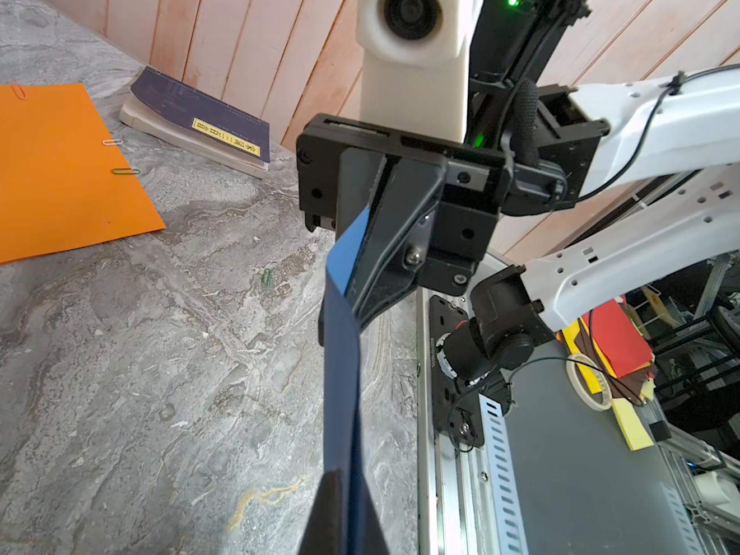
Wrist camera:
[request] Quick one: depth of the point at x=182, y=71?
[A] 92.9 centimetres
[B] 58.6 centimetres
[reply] [B]
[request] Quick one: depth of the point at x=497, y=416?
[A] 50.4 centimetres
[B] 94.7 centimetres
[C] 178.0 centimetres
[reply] [A]
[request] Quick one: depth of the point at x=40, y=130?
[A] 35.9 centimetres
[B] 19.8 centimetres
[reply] [A]
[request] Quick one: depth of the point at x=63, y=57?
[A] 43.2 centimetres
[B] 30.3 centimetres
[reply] [A]
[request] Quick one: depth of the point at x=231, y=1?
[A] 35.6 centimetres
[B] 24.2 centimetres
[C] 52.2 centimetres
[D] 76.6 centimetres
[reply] [C]
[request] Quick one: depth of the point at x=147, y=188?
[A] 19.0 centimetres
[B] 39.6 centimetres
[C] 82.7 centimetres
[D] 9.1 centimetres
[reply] [B]
